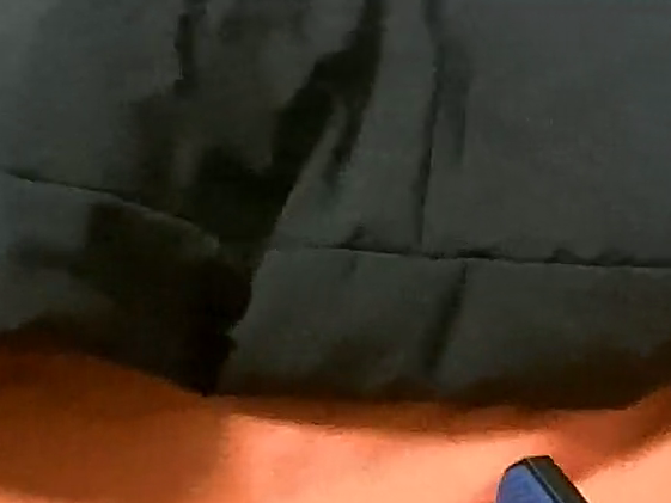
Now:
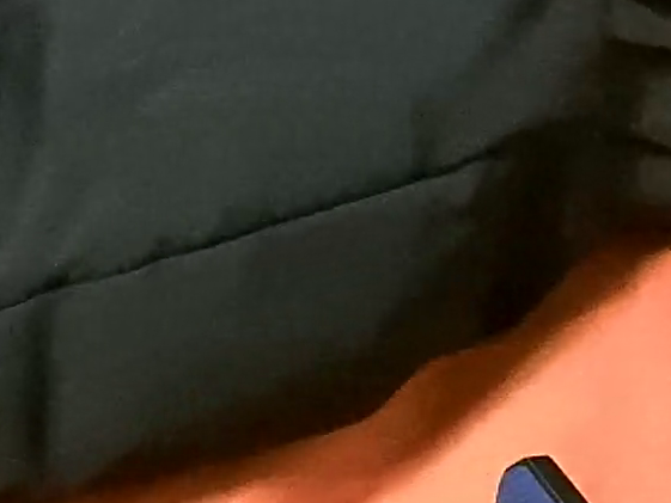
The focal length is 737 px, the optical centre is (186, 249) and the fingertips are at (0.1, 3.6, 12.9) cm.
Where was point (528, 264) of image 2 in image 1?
out of view
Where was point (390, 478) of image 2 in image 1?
[615, 456]
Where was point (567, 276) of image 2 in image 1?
out of view
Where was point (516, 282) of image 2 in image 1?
out of view
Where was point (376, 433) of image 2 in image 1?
[616, 422]
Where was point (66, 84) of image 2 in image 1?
[484, 115]
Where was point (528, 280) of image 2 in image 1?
out of view
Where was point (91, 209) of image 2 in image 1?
[510, 213]
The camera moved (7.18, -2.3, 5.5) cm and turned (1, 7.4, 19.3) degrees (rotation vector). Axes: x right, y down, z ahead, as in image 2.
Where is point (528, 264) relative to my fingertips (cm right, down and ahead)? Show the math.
Same point in image 1: out of view, so can't triangulate
Depth ~ 13.7 cm
Right of the camera ~ 6.9 cm
Down from the camera ~ 0.3 cm
From the fingertips = (right, down, depth) - fingertips = (6.9, 0.3, 13.7) - (0.1, 3.6, 12.9) = (6.8, -3.3, 0.8) cm
Would closing now pinch that exact spot? no
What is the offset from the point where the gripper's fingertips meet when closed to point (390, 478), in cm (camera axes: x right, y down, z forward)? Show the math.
Same point in image 1: (615, 456)
Lens distortion: too large to triangulate
Depth ~ 14.0 cm
Right of the camera ~ 4.1 cm
Down from the camera ~ 4.7 cm
From the fingertips = (right, down, depth) - fingertips = (4.1, 4.7, 14.0) - (0.1, 3.6, 12.9) = (4.0, 1.1, 1.1) cm
Would closing now pinch that exact spot? maybe
